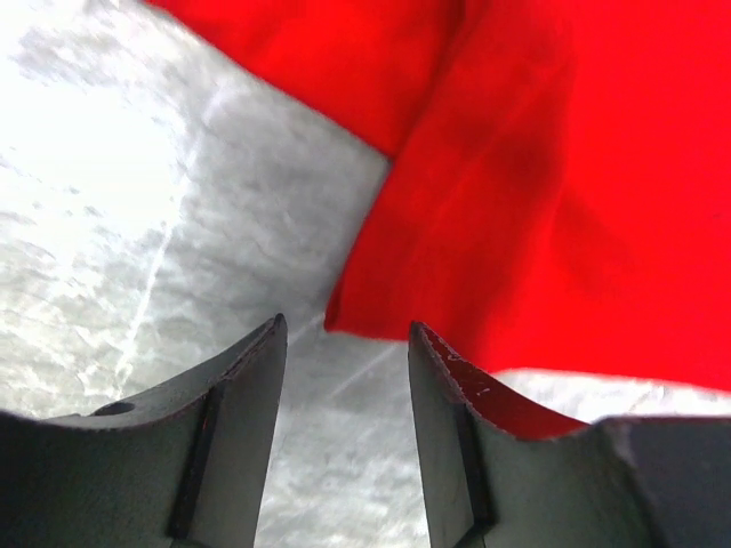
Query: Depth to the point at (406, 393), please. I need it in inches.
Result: I'd estimate 7.0 inches.
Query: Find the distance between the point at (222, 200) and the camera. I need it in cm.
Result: The point at (222, 200) sits about 13.1 centimetres away.
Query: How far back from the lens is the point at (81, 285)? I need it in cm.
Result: About 13.2 centimetres.
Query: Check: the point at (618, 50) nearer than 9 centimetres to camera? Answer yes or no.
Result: no
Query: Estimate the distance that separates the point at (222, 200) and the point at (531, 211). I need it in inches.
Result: About 4.0 inches.
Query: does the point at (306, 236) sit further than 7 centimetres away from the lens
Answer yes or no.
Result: yes
